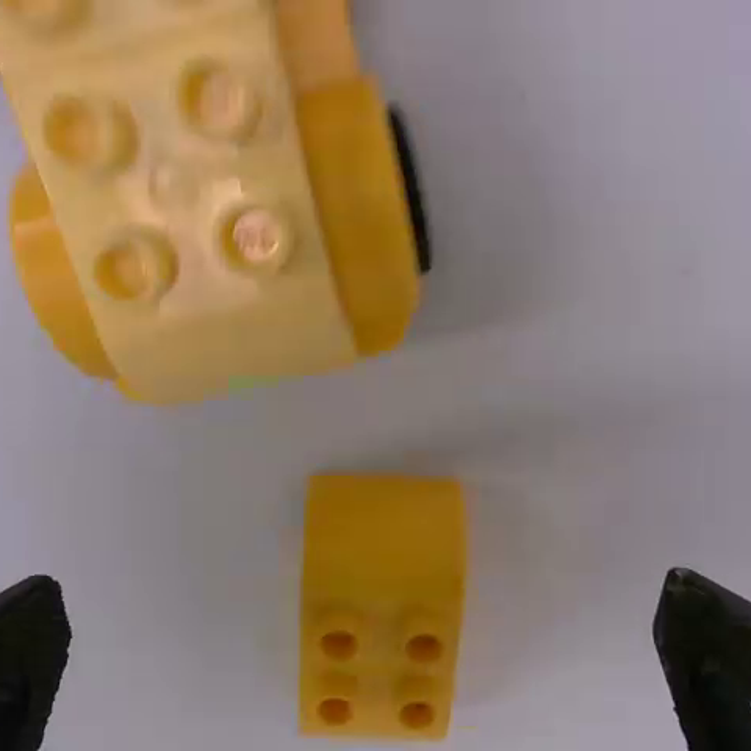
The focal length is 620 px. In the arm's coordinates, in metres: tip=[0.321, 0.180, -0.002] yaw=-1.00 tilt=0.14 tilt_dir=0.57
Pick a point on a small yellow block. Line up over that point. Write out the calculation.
Small yellow block: at (385, 603)
Going straight down, the gripper lands at: (359, 552)
Error right in the picture: about 0.005 m
Error up in the picture: about -0.009 m
Picture right, in the arm's axes = (cos(yaw), sin(yaw)) = (cos(-1.00), sin(-1.00)) = (0.540, -0.841)
Picture up, in the arm's axes = (-sin(yaw), cos(yaw)) = (0.841, 0.540)
Move = error right * picture right + error up * picture up = 0.005 * (0.540, -0.841) + (-0.009) * (0.841, 0.540) = (-0.005, -0.009) m
New position = tip + move = (0.321, 0.180) + (-0.005, -0.009) = (0.316, 0.171) m
Distance to move = sqrt((-0.005)^2 + (-0.009)^2) = 0.010 m
Lined up before moving (within 0.02 m)? 0.010 < 0.02, so yes
